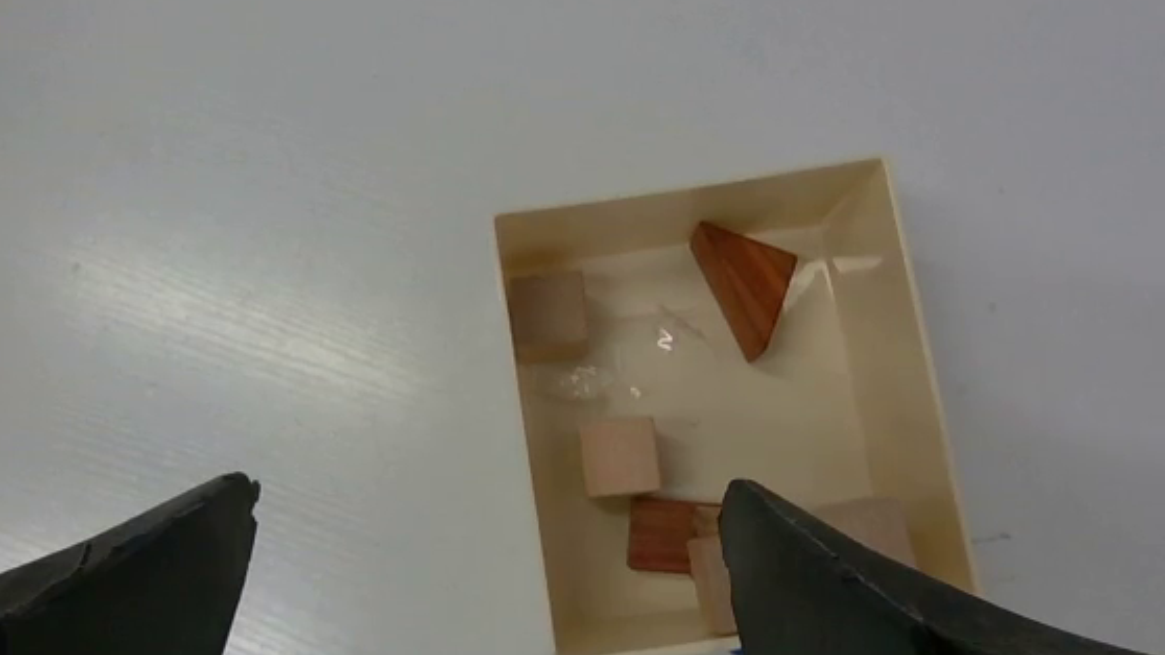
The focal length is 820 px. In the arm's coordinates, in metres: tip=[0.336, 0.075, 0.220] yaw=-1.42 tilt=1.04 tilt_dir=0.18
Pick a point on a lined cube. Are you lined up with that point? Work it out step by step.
Lined cube: at (619, 451)
Spot straight below the gripper: (535, 518)
Error right in the picture ~ 0.034 m
Error up in the picture ~ 0.025 m
Picture right, in the arm's axes = (cos(yaw), sin(yaw)) = (cos(-1.42), sin(-1.42)) = (0.150, -0.989)
Picture up, in the arm's axes = (-sin(yaw), cos(yaw)) = (0.989, 0.150)
Move = error right * picture right + error up * picture up = 0.034 * (0.150, -0.989) + 0.025 * (0.989, 0.150) = (0.030, -0.030) m
Target = tip + move = (0.336, 0.075) + (0.030, -0.030) = (0.366, 0.045) m
Distance to move = sqrt(0.030**2 + (-0.030)**2) = 0.042 m
Lined up (within 0.02 m)? 0.042 >= 0.02, so no
